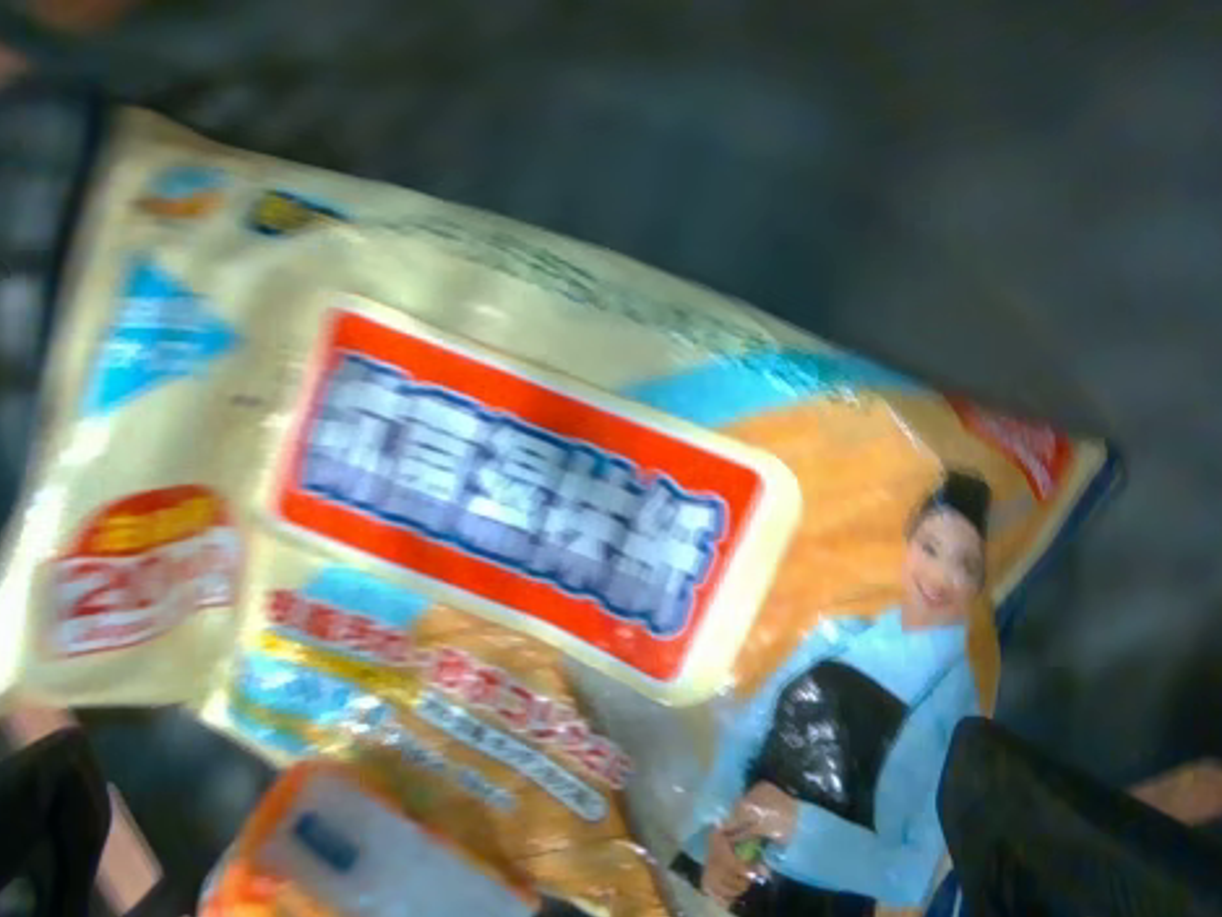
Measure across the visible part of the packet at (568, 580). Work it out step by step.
Physical size: about 17.5 cm
Endpoints: (42, 426), (992, 704)
Size in the image = sqrt((992 - 42)^2 + (704 - 426)^2) = 990 px
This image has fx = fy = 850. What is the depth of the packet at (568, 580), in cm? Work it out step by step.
Distance = focal length * physical size / size in the image = 850 * 17.5 / 990 = 15.0 cm
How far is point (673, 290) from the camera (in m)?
0.153
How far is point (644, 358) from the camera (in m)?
0.149
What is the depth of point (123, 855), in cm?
18.3
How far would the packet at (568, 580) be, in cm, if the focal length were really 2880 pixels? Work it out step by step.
Distance = focal length * physical size / size in the image = 2880 * 17.5 / 990 = 50.9 cm
